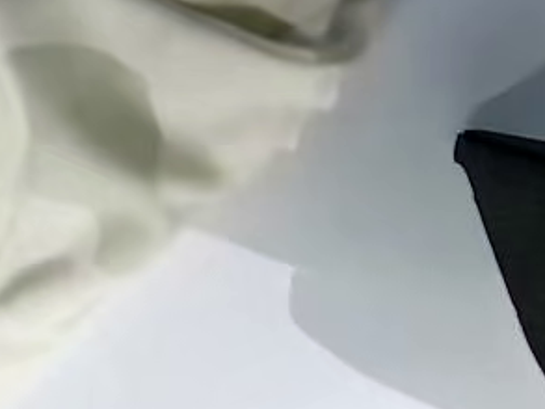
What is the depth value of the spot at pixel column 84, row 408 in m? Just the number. 0.152
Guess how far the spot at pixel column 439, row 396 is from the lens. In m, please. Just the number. 0.113
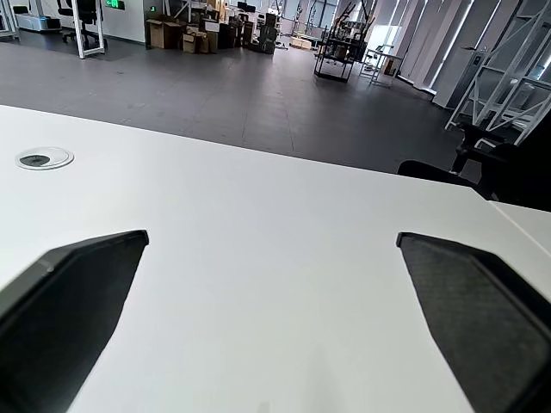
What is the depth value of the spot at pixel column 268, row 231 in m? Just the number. 0.295
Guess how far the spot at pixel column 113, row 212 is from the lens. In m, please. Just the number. 0.264
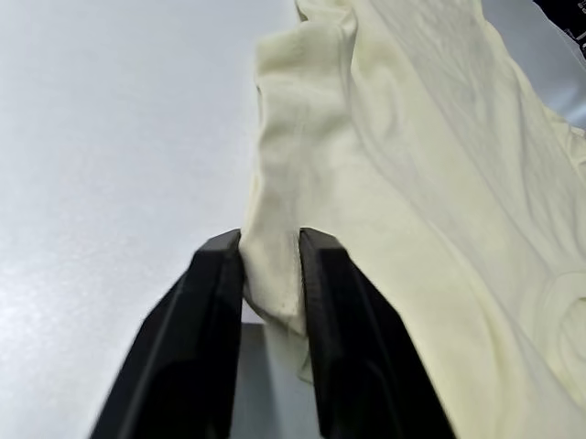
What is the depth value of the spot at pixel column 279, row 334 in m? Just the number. 0.089
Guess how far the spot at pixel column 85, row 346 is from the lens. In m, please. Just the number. 0.079
